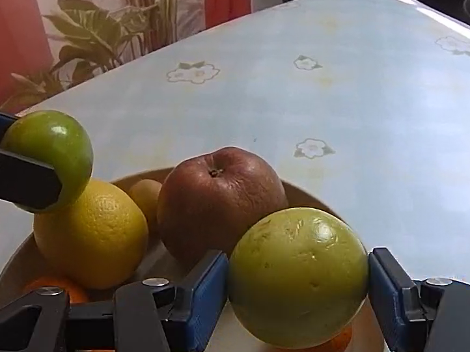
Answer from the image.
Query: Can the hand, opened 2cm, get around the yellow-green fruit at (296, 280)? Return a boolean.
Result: False
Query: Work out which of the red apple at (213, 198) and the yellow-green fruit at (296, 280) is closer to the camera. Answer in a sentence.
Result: The yellow-green fruit is nearer the lens.
